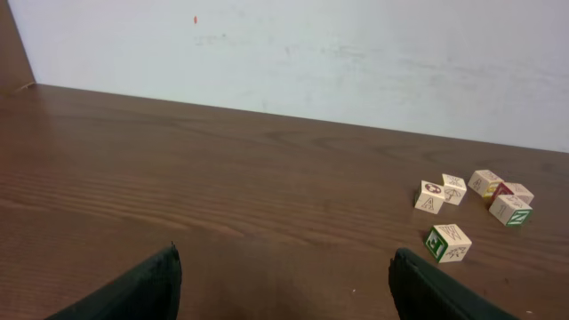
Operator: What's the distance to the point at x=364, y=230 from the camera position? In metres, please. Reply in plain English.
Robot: The z-distance from the camera to the point at x=364, y=230 is 0.350 m.
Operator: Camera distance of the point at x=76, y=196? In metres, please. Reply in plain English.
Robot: The point at x=76, y=196 sits 0.343 m from the camera.
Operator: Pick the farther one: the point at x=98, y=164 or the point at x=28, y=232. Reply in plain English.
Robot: As for the point at x=98, y=164 and the point at x=28, y=232, the farther away is the point at x=98, y=164.
